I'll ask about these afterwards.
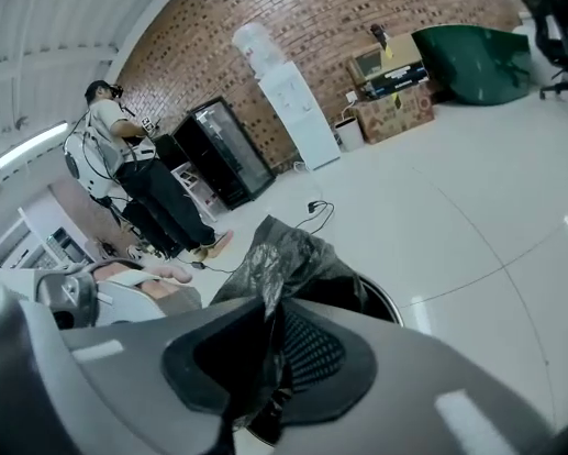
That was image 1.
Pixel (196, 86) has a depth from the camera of 125 cm.
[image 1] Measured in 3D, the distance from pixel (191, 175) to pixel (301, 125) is 137 cm.
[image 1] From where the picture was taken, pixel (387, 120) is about 101 cm away.
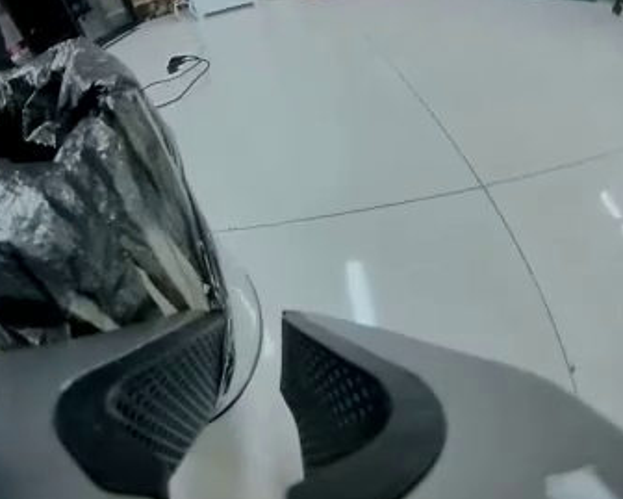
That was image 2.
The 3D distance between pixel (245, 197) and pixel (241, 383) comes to 27 cm.
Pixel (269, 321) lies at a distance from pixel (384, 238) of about 18 cm.
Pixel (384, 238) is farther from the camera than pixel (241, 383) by 7 cm.
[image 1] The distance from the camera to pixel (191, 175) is 173 cm.
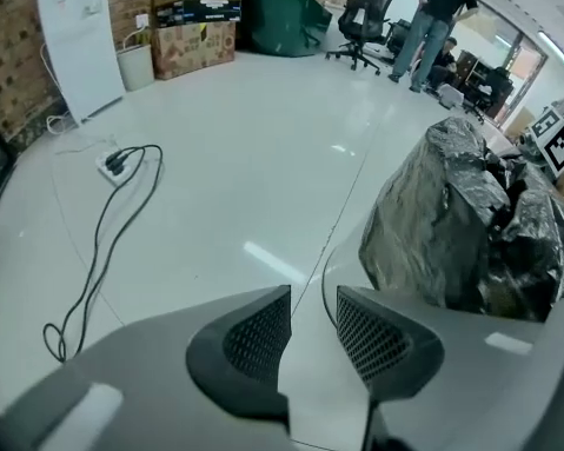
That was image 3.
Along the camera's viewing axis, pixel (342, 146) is 57 cm out.
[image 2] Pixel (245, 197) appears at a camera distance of 43 cm.
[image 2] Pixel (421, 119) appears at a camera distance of 49 cm.
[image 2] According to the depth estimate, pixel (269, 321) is 34 cm from the camera.
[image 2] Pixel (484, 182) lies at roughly 41 cm from the camera.
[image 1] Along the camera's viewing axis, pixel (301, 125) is 115 cm out.
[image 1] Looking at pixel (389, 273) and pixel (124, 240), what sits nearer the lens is pixel (389, 273).
